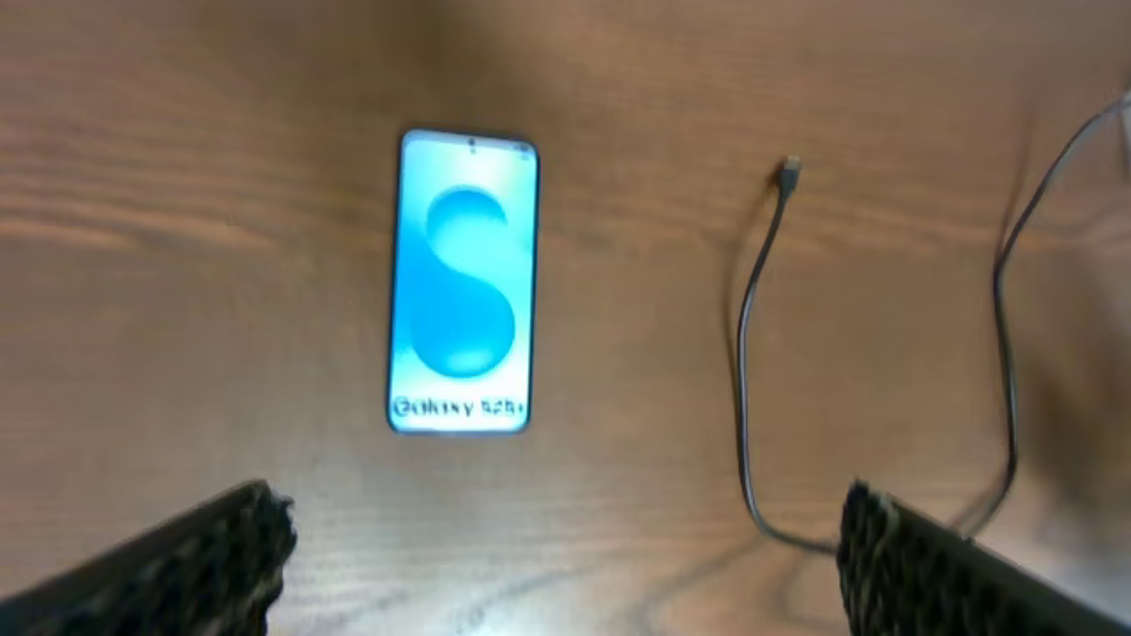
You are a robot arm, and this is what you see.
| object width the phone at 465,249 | 7.5 centimeters |
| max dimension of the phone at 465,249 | 15.9 centimeters |
